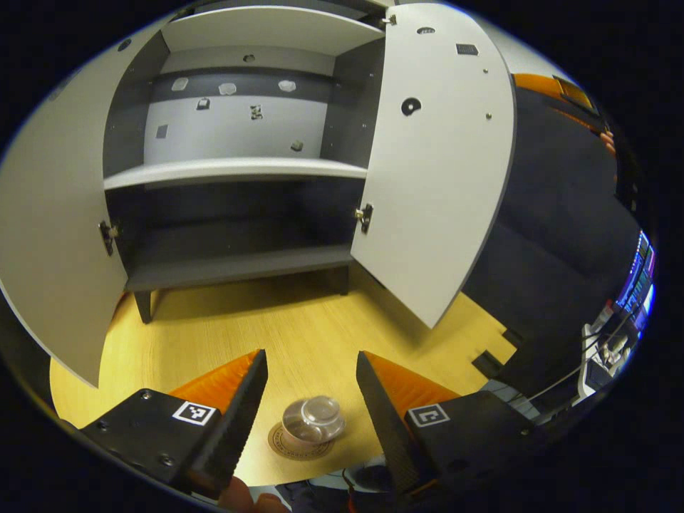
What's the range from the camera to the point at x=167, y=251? 0.334m
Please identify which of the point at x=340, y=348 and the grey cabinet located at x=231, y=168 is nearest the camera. the grey cabinet located at x=231, y=168
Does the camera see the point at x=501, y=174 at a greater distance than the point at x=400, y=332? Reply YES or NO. NO
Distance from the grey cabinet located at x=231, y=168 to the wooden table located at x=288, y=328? 0.306m
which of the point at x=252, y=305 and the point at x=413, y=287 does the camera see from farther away the point at x=252, y=305
